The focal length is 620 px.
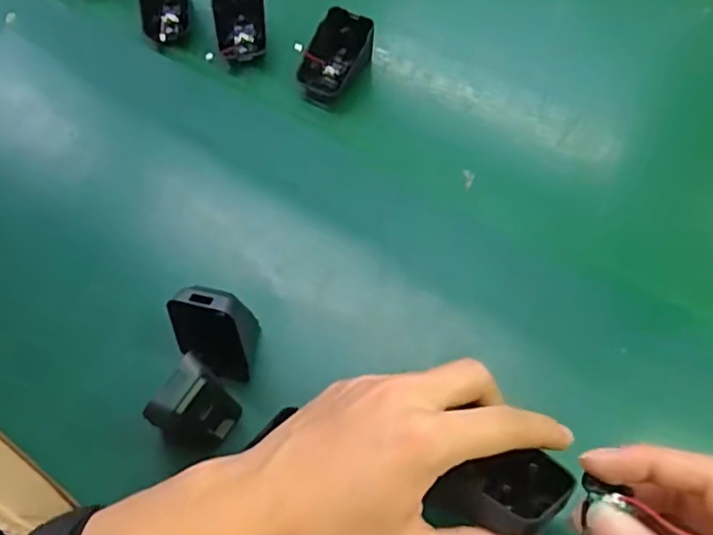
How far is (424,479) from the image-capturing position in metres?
0.241

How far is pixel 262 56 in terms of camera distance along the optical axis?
0.533 meters

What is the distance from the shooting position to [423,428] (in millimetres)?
239

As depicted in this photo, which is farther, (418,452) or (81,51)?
(81,51)

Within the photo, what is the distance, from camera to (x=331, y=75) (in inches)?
19.74

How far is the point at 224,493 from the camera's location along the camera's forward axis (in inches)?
9.59

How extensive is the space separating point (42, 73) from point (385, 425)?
0.473 meters

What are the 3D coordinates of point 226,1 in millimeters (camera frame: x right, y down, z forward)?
(-109, -224, 520)

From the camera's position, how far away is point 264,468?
0.818ft

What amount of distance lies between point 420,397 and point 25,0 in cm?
56.0

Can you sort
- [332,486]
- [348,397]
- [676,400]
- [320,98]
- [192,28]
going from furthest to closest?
[676,400] → [192,28] → [320,98] → [348,397] → [332,486]

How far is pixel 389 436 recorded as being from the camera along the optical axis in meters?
0.237

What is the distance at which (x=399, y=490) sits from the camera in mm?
237

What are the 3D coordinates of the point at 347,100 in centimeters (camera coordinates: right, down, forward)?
(-0.8, -13.6, 50.6)

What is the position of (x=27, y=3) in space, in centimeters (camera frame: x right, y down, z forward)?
(-31.0, -24.9, 57.8)

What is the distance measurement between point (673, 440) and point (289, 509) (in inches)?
51.87

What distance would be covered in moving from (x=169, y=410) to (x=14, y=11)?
1.529ft

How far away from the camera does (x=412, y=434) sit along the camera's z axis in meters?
0.236

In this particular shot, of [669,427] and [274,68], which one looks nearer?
[274,68]

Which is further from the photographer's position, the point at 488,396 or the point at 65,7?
the point at 65,7

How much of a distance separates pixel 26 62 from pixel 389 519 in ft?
1.690

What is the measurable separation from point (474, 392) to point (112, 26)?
0.476m

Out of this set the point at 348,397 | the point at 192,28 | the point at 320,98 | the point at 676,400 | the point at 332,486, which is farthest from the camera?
the point at 676,400
